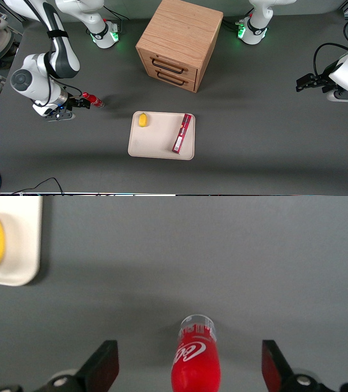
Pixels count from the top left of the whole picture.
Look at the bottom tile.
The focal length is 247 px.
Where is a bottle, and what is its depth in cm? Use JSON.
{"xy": [195, 368], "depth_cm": 22.2}
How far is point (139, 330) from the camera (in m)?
0.340
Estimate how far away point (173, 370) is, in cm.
23.6
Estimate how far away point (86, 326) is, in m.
0.338
